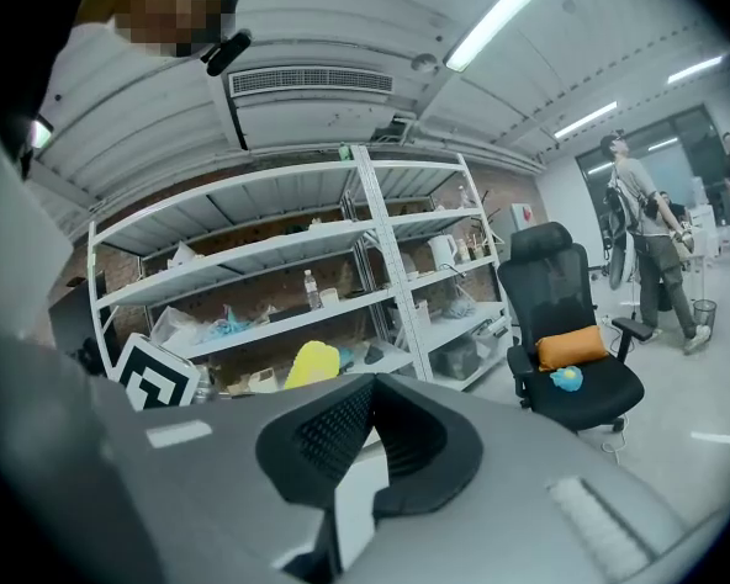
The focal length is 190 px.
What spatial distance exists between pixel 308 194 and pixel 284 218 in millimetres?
368

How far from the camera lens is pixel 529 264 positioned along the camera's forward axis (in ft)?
2.55

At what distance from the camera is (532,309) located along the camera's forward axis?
0.75 m

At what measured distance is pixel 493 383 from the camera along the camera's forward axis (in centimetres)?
123.1

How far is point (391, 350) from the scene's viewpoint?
1.22 meters

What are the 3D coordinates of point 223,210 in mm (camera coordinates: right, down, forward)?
(-981, -552, 1054)

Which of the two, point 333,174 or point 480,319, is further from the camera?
point 480,319

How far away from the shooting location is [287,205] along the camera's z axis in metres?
1.33

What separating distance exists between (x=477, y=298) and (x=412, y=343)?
60.03 inches

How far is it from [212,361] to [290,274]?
0.87 metres

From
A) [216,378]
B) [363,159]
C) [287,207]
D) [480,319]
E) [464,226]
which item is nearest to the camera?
[216,378]

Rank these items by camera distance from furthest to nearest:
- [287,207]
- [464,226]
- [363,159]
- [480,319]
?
[464,226], [287,207], [480,319], [363,159]

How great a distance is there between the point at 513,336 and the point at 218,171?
3.54 m

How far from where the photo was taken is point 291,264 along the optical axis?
148.4 cm

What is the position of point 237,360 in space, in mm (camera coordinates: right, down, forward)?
(-1063, 574, 1355)

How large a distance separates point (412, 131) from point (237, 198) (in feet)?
6.01

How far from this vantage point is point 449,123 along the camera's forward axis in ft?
5.78

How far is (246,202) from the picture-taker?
108.1 centimetres

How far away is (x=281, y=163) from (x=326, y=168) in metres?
0.94

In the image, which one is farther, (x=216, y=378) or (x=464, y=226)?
(x=464, y=226)

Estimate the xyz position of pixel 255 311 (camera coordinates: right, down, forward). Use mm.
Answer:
(-900, 162, 1427)

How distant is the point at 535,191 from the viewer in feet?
9.21

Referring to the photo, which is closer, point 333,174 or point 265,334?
point 265,334
